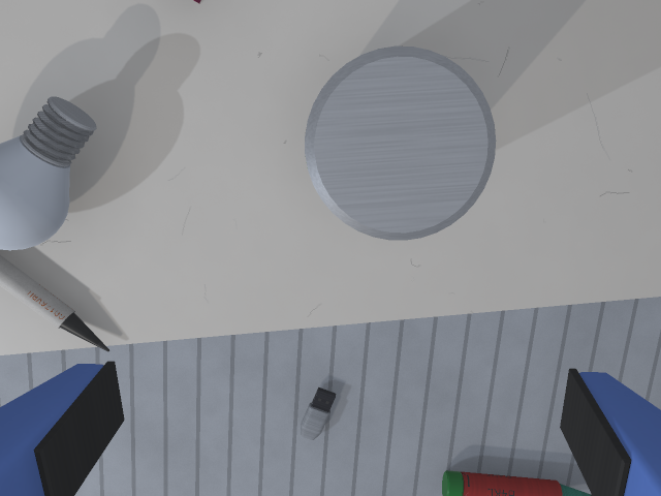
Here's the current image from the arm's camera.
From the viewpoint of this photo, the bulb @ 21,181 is 28.7 centimetres away.
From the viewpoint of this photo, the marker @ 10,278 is 33.5 centimetres away.
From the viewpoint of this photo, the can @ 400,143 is 21.2 centimetres away.
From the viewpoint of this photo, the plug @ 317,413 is 35.5 centimetres away.
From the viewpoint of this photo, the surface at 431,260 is 33.6 centimetres away.
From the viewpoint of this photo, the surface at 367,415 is 36.4 centimetres away.
